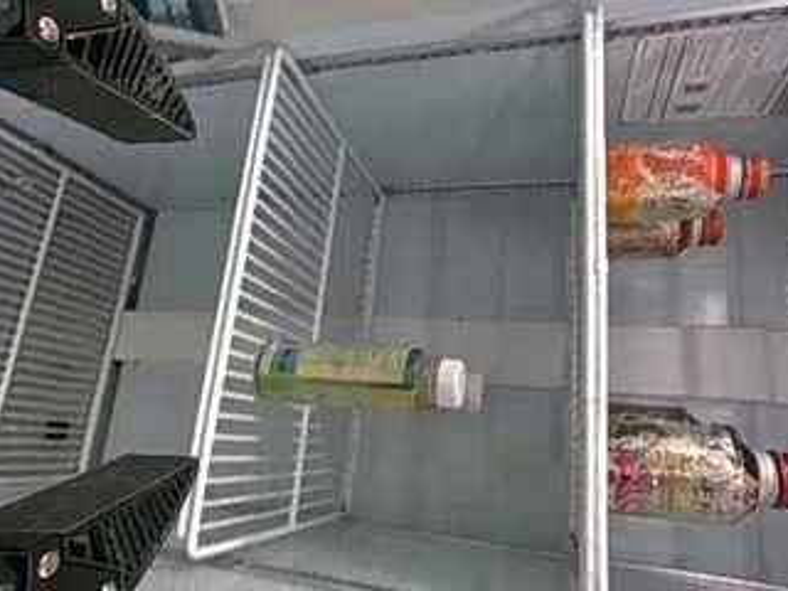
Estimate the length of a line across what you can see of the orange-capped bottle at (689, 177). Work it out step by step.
True size ≈ 5.7 cm
Endpoints: (689, 146), (689, 217)
Size in pixels = 217 - 146 = 71 px
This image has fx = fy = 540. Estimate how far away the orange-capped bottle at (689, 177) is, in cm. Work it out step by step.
Distance = focal length * true size / size in pixels = 540 * 5.7 / 71 = 43.4 cm
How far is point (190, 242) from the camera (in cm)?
92.9
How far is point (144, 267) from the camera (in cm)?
94.6
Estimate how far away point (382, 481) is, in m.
0.71
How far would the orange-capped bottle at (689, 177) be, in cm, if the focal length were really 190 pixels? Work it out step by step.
Distance = focal length * true size / size in pixels = 190 * 5.7 / 71 = 15.3 cm
